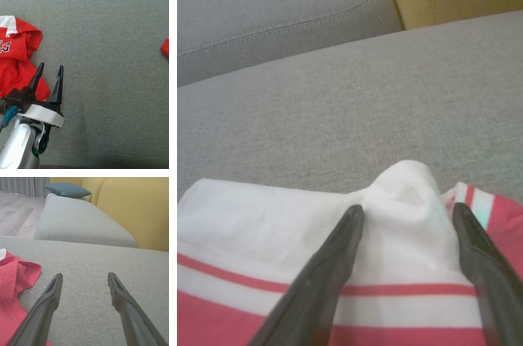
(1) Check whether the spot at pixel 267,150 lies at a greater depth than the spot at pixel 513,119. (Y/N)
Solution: Y
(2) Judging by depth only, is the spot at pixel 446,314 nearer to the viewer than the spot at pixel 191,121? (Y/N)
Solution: Y
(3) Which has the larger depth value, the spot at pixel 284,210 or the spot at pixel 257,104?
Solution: spot at pixel 257,104
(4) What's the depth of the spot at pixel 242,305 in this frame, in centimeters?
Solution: 9.6
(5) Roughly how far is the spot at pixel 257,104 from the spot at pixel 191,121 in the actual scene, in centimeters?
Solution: 5.2
